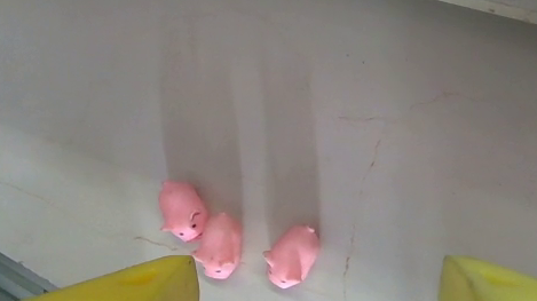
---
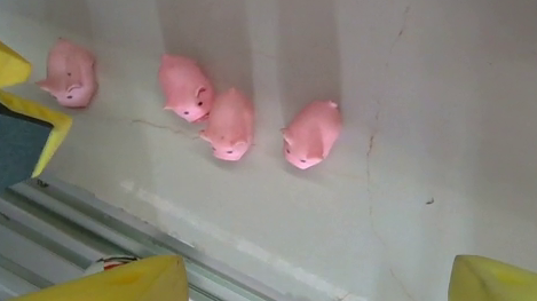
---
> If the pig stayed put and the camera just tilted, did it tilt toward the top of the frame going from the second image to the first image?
Yes.
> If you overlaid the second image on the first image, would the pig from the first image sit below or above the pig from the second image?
Below.
